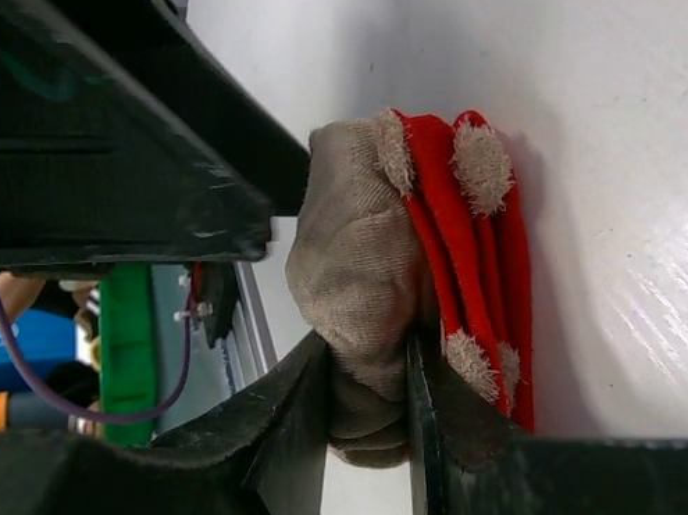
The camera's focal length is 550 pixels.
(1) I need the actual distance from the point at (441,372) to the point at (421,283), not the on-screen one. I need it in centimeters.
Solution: 2.7 cm
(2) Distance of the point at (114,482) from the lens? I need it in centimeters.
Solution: 4.2 cm
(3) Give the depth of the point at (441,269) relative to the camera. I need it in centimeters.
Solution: 11.7 cm
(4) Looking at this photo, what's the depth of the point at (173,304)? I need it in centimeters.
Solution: 62.3 cm
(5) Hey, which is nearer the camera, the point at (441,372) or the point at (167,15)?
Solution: the point at (441,372)
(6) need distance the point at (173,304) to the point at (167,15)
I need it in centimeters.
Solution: 49.4 cm
